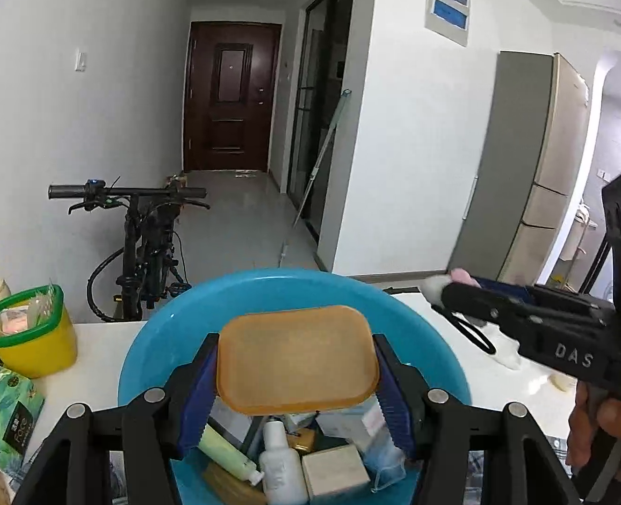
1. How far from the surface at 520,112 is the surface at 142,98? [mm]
~2442 mm.
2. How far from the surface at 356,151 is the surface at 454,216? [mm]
~886 mm.
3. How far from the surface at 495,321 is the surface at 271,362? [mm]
~124 mm.
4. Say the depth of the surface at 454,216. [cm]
~180.5 cm.
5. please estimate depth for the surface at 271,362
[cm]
~10.1 cm.
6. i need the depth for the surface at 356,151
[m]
~1.431 m.
